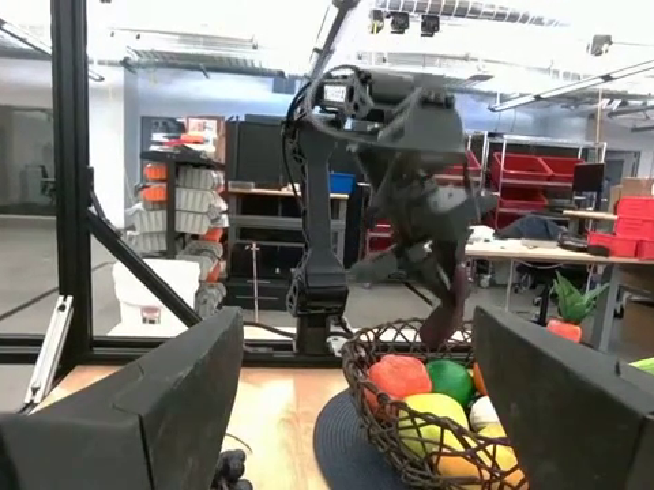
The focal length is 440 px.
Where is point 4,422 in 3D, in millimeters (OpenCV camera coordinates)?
(-27, 15, 35)

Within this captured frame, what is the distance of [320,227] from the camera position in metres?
0.694

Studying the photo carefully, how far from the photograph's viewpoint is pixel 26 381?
0.576 metres

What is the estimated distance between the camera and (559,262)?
258.1 centimetres

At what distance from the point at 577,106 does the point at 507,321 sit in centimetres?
579.1

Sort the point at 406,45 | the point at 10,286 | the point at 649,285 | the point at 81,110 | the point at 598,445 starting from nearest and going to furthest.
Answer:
the point at 598,445
the point at 81,110
the point at 649,285
the point at 10,286
the point at 406,45

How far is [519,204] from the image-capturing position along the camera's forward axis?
4.066 metres

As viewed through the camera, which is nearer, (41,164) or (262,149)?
(262,149)

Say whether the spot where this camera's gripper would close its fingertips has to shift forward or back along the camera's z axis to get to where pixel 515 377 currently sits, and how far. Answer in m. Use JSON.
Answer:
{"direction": "back", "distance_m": 0.022}

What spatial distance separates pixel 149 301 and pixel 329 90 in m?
1.846

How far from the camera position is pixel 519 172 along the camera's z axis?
422.4cm

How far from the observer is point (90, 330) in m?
0.642

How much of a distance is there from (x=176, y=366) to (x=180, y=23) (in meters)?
4.816

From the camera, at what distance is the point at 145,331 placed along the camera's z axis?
760 mm

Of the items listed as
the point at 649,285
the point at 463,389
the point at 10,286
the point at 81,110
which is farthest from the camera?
the point at 10,286

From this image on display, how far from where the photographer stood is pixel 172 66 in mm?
4764

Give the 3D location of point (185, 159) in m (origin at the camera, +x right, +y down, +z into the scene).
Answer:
(-0.780, -0.470, 2.406)

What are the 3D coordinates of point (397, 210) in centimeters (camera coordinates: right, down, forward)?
(7.4, -3.7, 47.0)

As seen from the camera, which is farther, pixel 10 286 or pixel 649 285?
pixel 10 286

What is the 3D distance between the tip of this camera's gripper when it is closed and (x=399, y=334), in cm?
52.9

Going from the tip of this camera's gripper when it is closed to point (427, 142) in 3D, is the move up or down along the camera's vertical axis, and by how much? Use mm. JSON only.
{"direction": "up", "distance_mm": 114}

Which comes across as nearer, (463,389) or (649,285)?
(463,389)

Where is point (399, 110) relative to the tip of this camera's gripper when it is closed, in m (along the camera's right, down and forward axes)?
(0.064, -0.151, 0.326)

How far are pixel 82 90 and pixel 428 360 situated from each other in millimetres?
596

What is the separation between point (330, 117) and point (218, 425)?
625 millimetres

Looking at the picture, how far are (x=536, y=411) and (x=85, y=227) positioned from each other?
65.1 cm

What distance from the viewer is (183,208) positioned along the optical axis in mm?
2484
